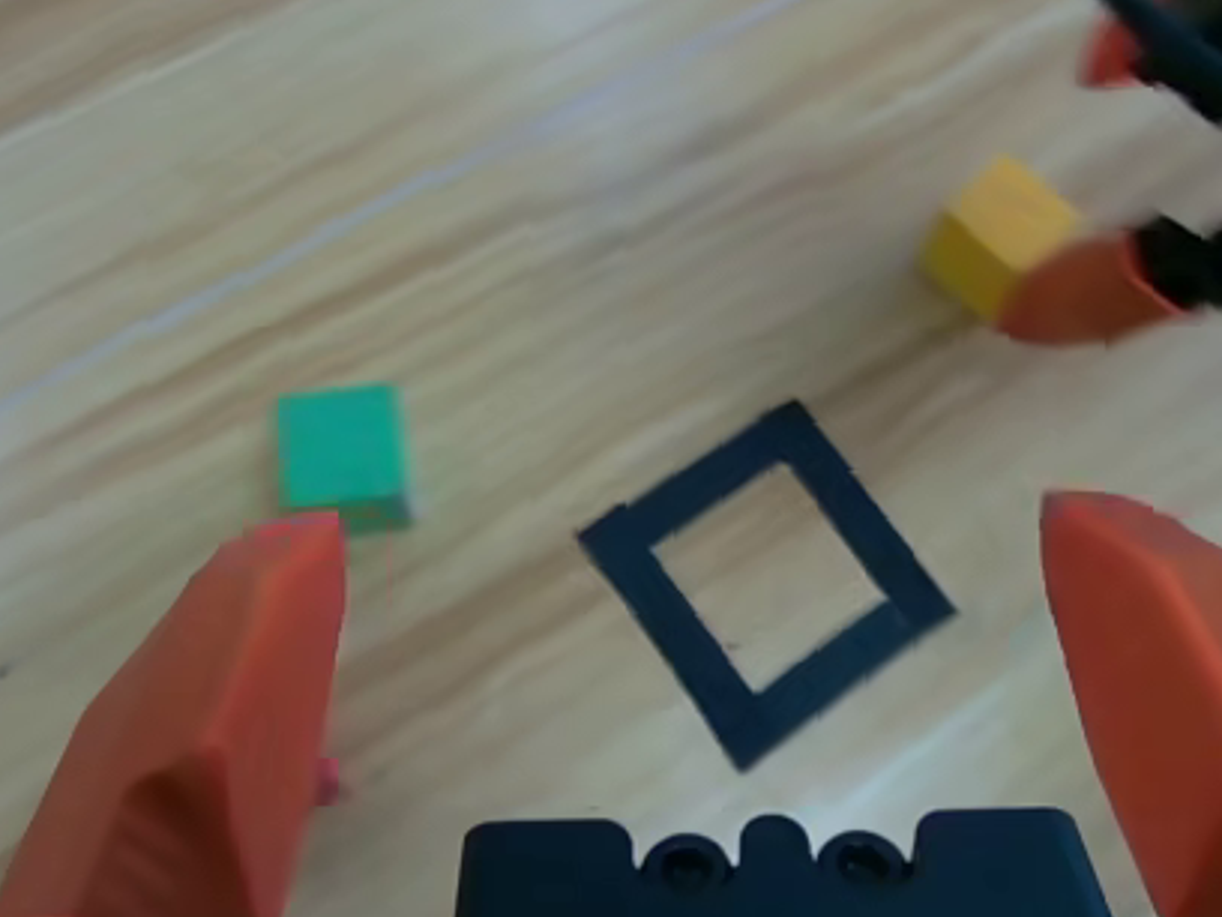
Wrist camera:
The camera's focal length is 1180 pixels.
How far away from the viewer does the rectangle sit?

around 429 mm

The green cube — how wide is it in reality?

around 42 mm

